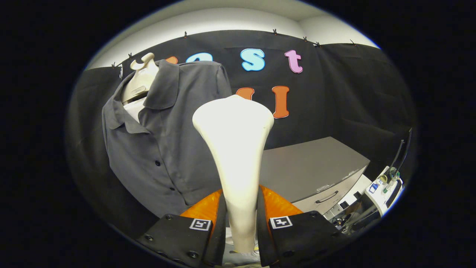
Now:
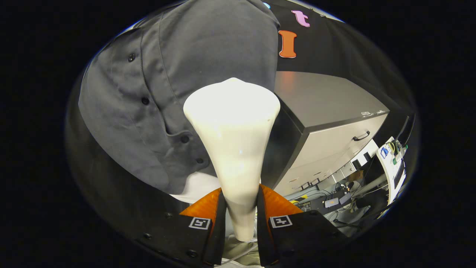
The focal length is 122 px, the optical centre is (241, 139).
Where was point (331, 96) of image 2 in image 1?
[296, 177]
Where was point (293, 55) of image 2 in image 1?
[286, 114]
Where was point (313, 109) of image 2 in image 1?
hidden
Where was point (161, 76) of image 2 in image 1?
[180, 178]
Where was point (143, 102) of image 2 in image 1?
[170, 188]
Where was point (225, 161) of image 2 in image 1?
moved
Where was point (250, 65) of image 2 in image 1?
hidden
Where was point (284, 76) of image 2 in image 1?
[265, 158]
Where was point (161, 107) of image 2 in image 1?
[182, 192]
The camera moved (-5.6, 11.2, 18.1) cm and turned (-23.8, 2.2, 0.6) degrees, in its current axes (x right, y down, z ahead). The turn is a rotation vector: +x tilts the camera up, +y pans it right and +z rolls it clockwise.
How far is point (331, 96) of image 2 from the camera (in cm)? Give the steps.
Same point in image 1: (296, 177)
Lens distortion: too large to triangulate
Depth: about 23.6 cm
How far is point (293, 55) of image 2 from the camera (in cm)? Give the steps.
Same point in image 1: (286, 114)
Lens distortion: too large to triangulate
Depth: about 69.1 cm
